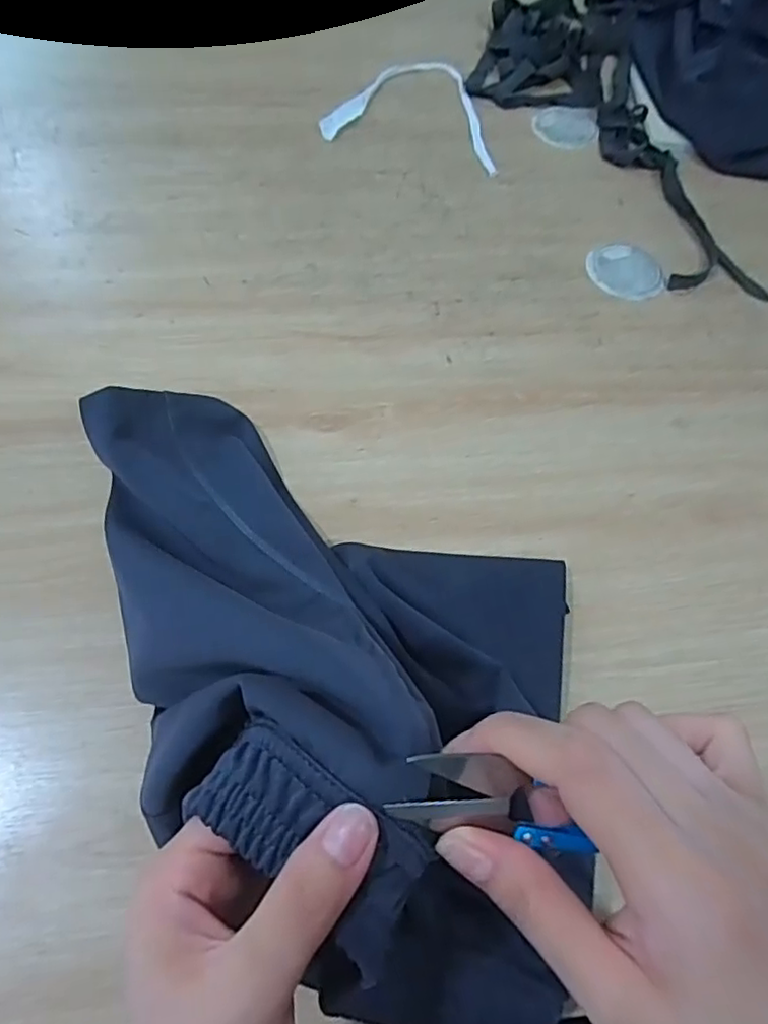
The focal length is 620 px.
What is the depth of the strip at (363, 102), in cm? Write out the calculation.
Edges: (319, 130), (496, 167)
Real span: about 18.2 cm
Apparent span = sqrt((496 - 319)^2 + (167 - 130)^2) = 181 px
Depth = focal length * real span / apparent span = 620 * 18.2 / 181 = 62.3 cm
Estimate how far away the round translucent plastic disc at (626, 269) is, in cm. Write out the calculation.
Edges: (585, 263), (666, 281)
Real span: about 7.3 cm
Apparent span = sqrt((666 - 585)^2 + (281 - 263)^2) = 83 px
Depth = focal length * real span / apparent span = 620 * 7.3 / 83 = 54.5 cm
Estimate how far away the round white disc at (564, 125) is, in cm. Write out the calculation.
Edges: (531, 128), (597, 128)
Real span: about 6.7 cm
Apparent span = 597 - 531 = 66 px
Depth = focal length * real span / apparent span = 620 * 6.7 / 66 = 62.9 cm
